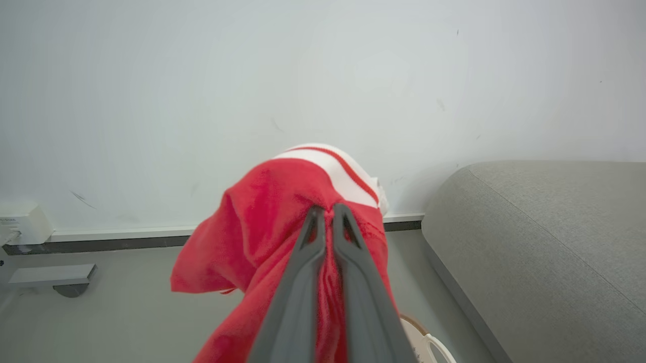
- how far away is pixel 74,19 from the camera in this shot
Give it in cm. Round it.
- 40cm
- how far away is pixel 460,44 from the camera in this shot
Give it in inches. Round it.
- 22in
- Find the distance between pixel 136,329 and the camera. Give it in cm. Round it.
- 51cm
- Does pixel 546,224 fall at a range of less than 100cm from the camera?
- yes
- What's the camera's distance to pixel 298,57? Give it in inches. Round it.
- 20in
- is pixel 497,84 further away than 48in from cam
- no
